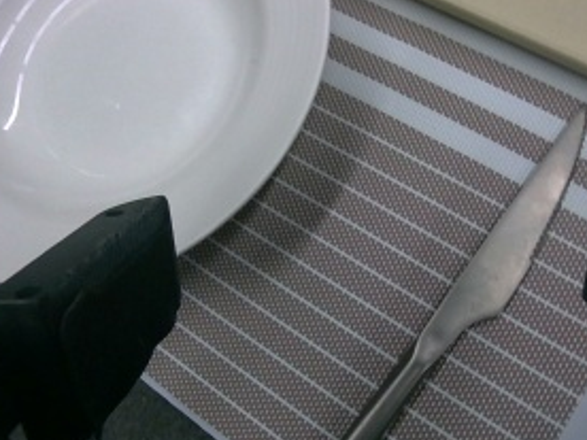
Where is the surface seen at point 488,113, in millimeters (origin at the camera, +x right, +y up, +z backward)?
(84, 46, -193)

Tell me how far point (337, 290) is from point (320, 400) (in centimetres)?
4.5

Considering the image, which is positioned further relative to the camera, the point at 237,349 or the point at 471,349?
the point at 237,349

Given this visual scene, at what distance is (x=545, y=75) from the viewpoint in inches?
7.42

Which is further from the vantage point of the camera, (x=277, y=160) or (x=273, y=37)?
(x=273, y=37)

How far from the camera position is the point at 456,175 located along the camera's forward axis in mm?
191

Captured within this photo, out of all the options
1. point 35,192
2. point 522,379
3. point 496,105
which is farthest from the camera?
point 35,192

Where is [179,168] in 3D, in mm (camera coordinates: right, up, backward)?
(-50, 23, -216)

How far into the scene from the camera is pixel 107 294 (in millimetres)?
76

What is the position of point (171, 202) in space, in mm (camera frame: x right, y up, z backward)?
(-50, 7, -200)

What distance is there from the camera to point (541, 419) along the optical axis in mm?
160

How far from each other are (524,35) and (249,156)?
0.420 ft

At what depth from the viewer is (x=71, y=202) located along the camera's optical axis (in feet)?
0.722

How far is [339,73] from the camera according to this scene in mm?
216

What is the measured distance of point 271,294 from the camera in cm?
20.0

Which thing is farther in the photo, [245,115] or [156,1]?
[156,1]

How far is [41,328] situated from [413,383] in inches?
5.63

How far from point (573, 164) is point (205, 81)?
17.0 centimetres

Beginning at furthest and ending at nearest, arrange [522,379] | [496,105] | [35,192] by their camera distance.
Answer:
[35,192] > [496,105] > [522,379]

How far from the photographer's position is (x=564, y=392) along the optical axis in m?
0.160

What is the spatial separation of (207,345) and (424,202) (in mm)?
111

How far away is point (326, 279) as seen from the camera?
0.641ft

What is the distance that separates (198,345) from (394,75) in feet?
0.486
